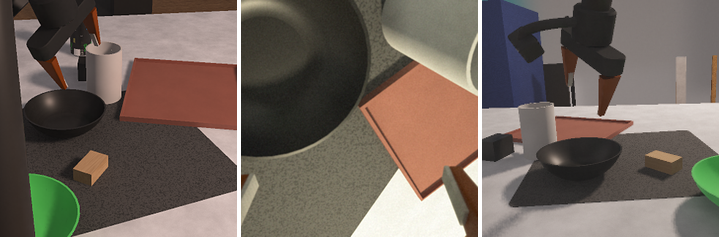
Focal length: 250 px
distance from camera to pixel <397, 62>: 26.2 cm
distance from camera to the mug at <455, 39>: 15.5 cm
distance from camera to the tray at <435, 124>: 34.1 cm
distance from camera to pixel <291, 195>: 29.9 cm
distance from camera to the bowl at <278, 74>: 21.0 cm
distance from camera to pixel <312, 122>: 22.4 cm
